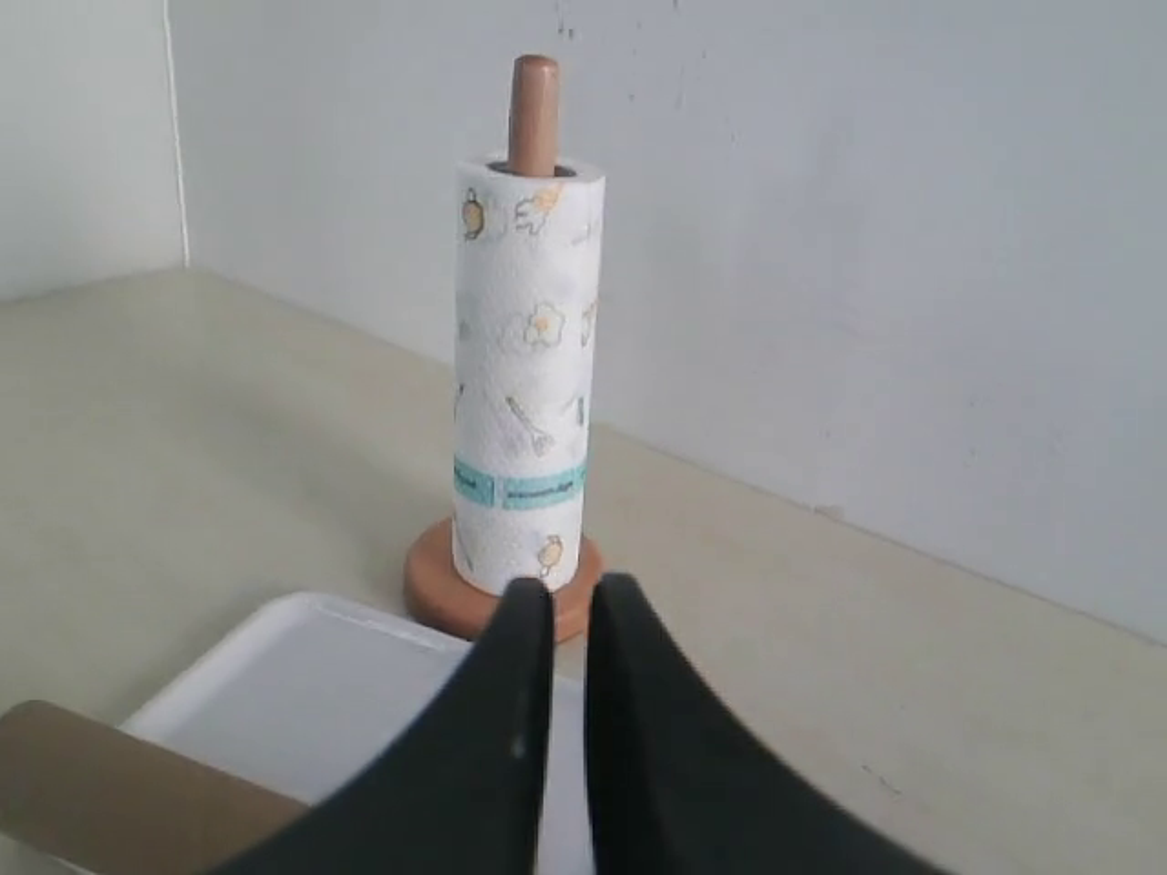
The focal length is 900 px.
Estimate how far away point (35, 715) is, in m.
0.381
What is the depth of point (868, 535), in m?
0.685
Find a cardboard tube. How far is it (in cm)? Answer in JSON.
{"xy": [99, 797], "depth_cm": 35.6}
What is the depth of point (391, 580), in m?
0.582
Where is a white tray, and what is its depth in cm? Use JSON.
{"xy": [314, 684], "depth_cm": 49.1}
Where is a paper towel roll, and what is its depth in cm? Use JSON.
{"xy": [529, 232], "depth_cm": 44.7}
